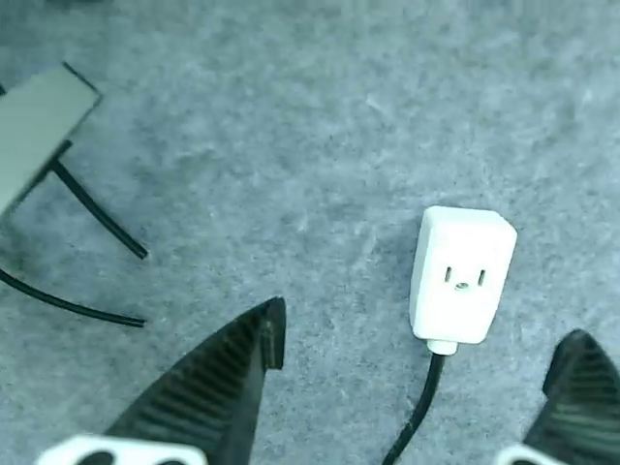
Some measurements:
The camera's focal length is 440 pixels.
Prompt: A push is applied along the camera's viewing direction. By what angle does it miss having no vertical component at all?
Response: 68°

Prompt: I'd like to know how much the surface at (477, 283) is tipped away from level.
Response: 0°

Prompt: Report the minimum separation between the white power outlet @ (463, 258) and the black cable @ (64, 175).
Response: 11 cm

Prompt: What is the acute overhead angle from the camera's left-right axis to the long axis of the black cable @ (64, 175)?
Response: 52°

